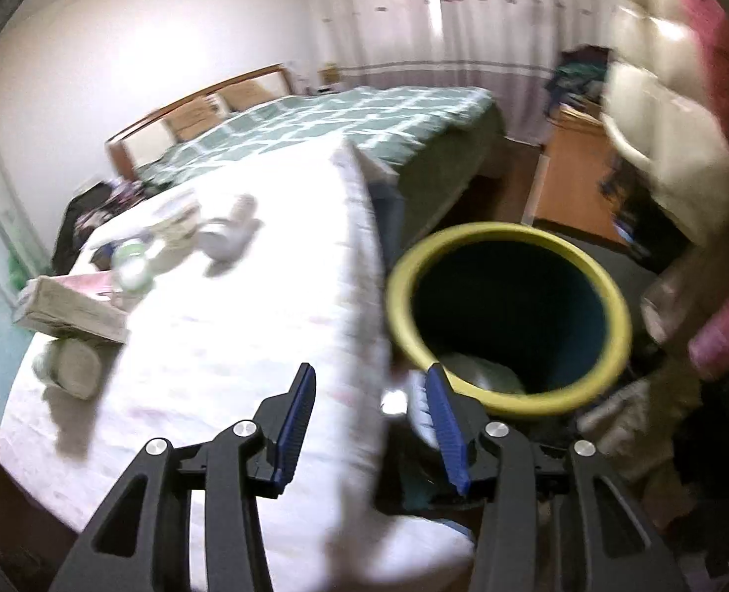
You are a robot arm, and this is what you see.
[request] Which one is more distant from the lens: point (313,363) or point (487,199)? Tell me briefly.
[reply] That would be point (487,199).
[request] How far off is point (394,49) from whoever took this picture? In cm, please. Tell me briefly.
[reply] 230 centimetres.
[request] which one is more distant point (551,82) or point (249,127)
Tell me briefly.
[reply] Point (249,127), by depth.
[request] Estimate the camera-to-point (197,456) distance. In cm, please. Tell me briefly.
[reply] It's 7 centimetres away.
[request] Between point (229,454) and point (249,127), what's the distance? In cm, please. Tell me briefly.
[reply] Just about 242 centimetres.
